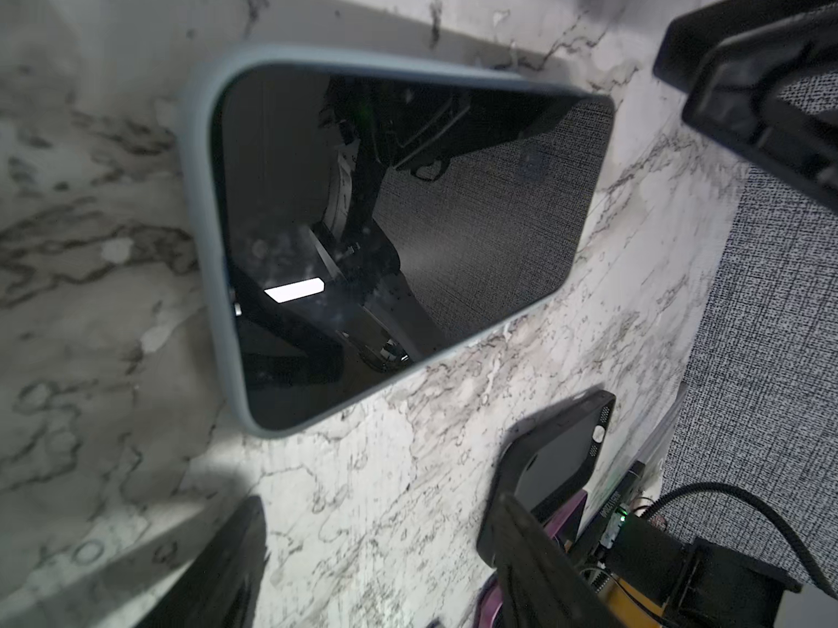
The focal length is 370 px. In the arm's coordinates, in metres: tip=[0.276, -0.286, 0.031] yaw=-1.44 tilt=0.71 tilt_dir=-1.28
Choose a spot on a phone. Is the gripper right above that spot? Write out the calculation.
Phone: at (389, 183)
Where the gripper would land: (321, 465)
Error right in the picture ≈ 0.012 m
Error up in the picture ≈ 0.076 m
Picture right, in the arm's axes = (cos(yaw), sin(yaw)) = (cos(-1.44), sin(-1.44)) = (0.130, -0.991)
Picture up, in the arm's axes = (-sin(yaw), cos(yaw)) = (0.991, 0.130)
Move = error right × picture right + error up × picture up = 0.012 × (0.130, -0.991) + 0.076 × (0.991, 0.130) = (0.077, -0.002) m
New position = tip + move = (0.276, -0.286) + (0.077, -0.002) = (0.353, -0.288) m
Distance to move = √(0.077² + (-0.002)²) = 0.077 m
Lined up (within 0.02 m)? 0.077 ≥ 0.02, so no
